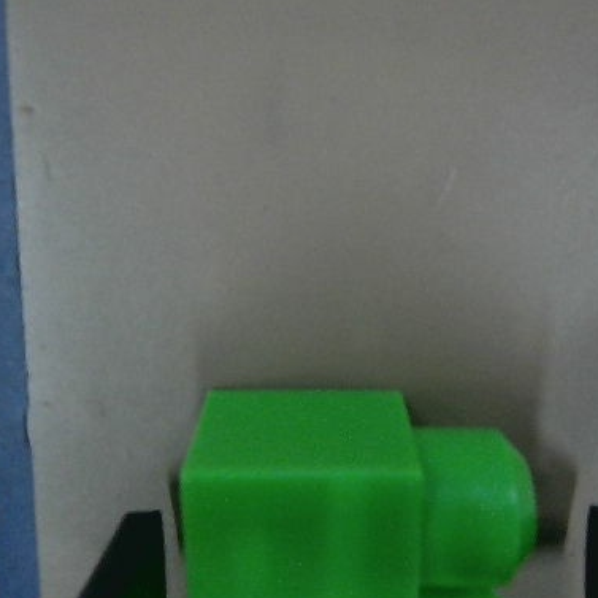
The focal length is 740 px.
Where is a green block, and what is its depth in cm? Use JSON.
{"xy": [319, 503], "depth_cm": 11.4}
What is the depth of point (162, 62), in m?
0.129
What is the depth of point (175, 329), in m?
0.141
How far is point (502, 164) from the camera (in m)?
0.133
